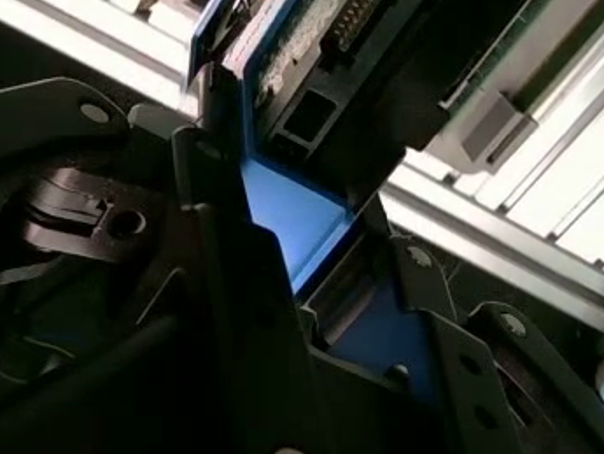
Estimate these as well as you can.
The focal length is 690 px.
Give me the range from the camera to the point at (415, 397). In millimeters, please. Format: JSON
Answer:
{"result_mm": 99}
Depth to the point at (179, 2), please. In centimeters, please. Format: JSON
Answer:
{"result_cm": 32.6}
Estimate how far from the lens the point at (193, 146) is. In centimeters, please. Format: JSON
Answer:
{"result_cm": 11.4}
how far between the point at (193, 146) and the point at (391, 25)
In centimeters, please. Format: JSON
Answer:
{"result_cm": 4.1}
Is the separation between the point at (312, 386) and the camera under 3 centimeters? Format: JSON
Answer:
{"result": false}
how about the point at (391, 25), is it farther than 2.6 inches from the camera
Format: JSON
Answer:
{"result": true}
